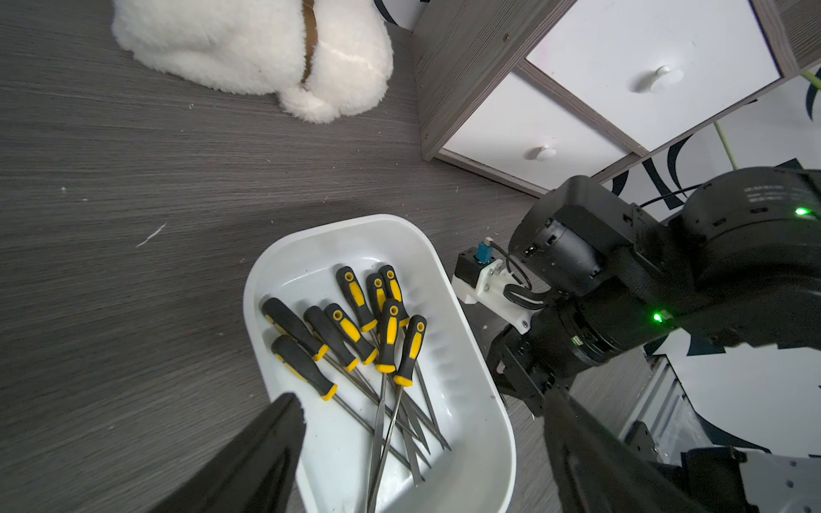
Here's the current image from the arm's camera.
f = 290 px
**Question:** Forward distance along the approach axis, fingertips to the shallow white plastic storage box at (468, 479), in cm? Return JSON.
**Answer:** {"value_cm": 7.5}

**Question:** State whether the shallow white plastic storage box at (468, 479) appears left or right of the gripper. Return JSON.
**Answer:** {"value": "right"}

